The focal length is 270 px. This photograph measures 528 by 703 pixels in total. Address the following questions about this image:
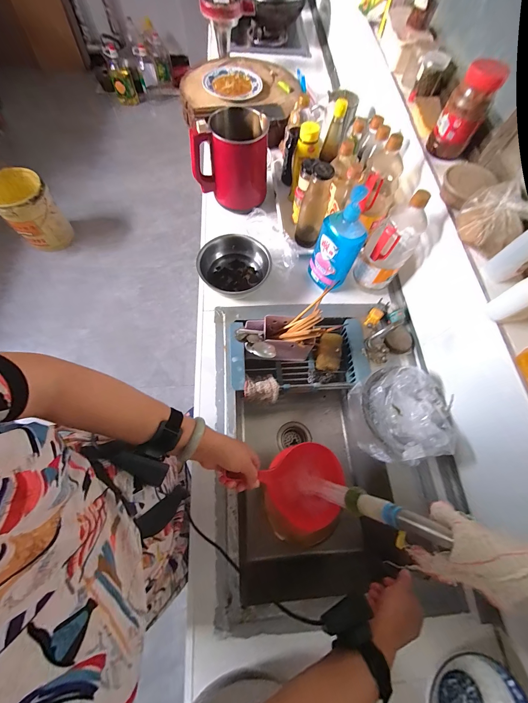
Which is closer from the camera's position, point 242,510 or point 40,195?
point 242,510

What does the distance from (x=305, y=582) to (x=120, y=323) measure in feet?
5.104

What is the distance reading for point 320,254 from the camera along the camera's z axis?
0.728 meters

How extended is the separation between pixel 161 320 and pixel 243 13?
1.404 metres

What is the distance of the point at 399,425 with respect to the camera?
60.2cm

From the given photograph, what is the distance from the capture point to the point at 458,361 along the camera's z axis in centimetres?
65.7

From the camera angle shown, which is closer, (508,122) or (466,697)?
(466,697)

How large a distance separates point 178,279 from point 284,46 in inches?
52.64

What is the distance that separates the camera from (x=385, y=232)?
0.652 meters

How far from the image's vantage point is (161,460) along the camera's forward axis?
38.9cm

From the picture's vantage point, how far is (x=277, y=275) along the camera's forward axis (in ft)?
2.676

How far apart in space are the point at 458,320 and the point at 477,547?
20.91 inches

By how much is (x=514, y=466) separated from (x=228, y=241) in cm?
85.6

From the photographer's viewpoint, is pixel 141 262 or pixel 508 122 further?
pixel 141 262

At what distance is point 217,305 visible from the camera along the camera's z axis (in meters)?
0.788

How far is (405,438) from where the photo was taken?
0.585 m

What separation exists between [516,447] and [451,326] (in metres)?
0.290

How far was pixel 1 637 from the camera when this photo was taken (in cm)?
16.5

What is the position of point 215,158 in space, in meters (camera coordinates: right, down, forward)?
(-0.142, -0.570, 0.796)

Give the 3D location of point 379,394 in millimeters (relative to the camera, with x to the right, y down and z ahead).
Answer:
(277, 104, 648)

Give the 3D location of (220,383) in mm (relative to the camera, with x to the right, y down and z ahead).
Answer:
(-113, 83, 698)

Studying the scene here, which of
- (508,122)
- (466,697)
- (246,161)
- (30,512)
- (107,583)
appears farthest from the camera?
(246,161)

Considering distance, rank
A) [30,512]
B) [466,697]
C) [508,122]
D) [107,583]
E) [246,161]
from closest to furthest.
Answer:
[30,512], [107,583], [466,697], [508,122], [246,161]
